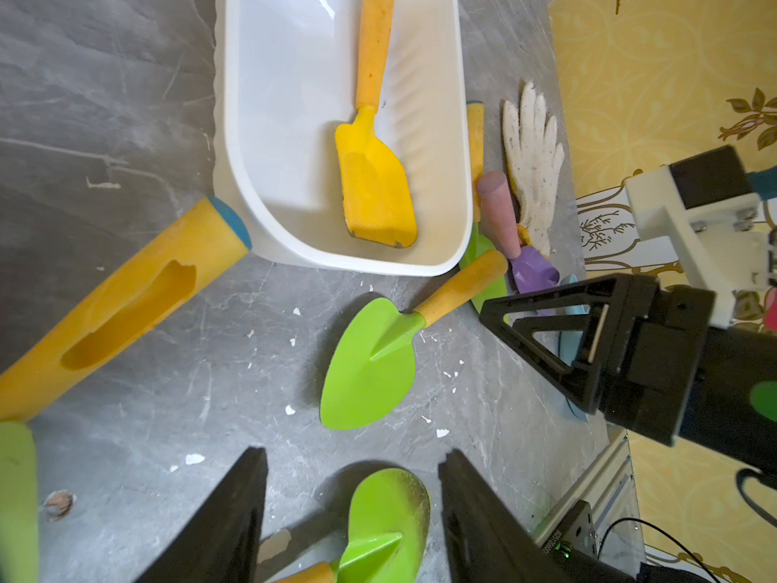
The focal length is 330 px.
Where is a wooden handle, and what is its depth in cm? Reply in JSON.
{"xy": [485, 270], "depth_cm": 28.7}
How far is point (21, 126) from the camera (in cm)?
13.9
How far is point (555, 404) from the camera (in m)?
0.409
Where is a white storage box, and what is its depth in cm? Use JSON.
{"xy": [284, 43], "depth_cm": 22.0}
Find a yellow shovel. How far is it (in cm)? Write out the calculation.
Location: (375, 187)
Edges: (360, 26), (382, 243)
Size in pixels = sqrt((382 - 360)^2 + (243 - 26)^2) = 218 px
True size: about 15.8 cm
Depth = focal length * true size / size in pixels = 330 * 15.8 / 218 = 23.9 cm
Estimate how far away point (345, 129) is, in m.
0.232
